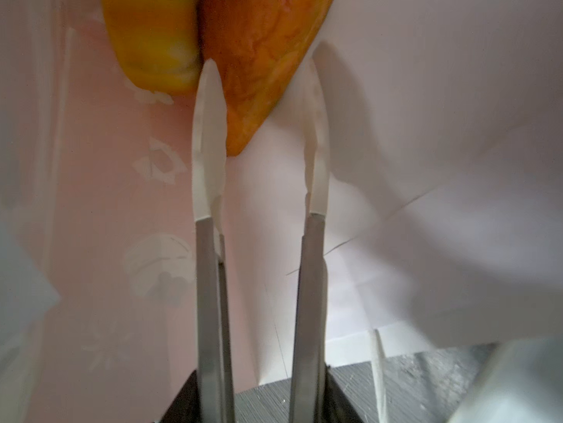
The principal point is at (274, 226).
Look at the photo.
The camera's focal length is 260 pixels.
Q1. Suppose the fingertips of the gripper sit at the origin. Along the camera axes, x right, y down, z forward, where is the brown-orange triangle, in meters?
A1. (-0.002, -0.138, 0.030)

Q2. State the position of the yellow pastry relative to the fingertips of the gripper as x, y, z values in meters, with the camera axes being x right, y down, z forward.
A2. (-0.055, -0.142, 0.038)

